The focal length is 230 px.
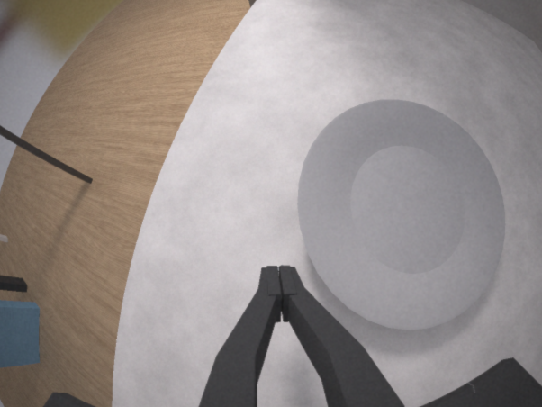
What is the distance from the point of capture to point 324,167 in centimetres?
19.8

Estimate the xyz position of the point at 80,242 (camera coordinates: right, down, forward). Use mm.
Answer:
(-1278, 266, 1178)

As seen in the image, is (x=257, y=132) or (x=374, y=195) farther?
(x=257, y=132)

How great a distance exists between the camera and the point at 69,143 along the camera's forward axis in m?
1.505

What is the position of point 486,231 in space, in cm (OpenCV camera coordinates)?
(20.9, 2.8, 15.5)

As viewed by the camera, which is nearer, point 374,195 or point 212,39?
point 374,195

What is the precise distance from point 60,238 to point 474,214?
6.854ft

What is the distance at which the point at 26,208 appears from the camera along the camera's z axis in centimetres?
144.5

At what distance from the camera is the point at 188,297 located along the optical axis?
0.199 metres

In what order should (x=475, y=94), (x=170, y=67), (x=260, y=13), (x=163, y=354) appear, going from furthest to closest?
(x=170, y=67) → (x=260, y=13) → (x=475, y=94) → (x=163, y=354)

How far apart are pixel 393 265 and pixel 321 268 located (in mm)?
67

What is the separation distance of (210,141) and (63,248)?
5.846 feet

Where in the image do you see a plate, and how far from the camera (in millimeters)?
[401, 213], 186 millimeters

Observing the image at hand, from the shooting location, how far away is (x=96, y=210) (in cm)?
121.9

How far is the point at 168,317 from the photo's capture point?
19.6 centimetres

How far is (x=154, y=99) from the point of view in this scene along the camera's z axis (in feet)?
4.590

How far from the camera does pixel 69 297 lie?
1.083 m

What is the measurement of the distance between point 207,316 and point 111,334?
134.3 centimetres
